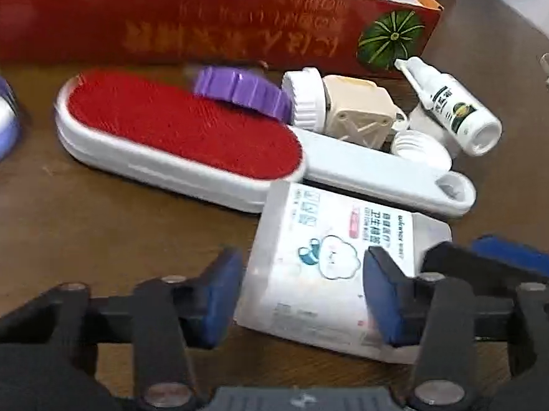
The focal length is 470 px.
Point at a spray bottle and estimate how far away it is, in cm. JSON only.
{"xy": [475, 129], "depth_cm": 26.9}
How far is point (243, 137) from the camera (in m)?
0.229
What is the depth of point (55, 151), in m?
0.219
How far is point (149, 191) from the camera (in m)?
0.221
